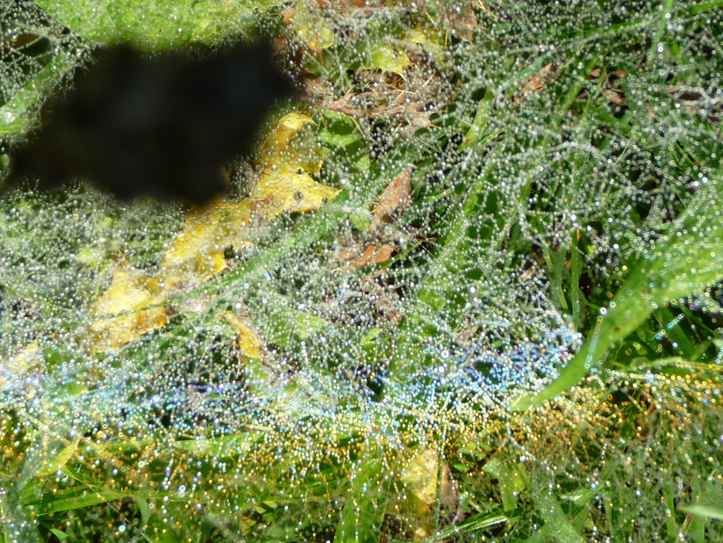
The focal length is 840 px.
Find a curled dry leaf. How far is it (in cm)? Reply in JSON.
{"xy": [216, 241], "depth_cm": 16.1}
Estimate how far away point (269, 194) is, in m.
0.161
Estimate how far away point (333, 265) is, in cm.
16.2
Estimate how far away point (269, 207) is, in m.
0.160
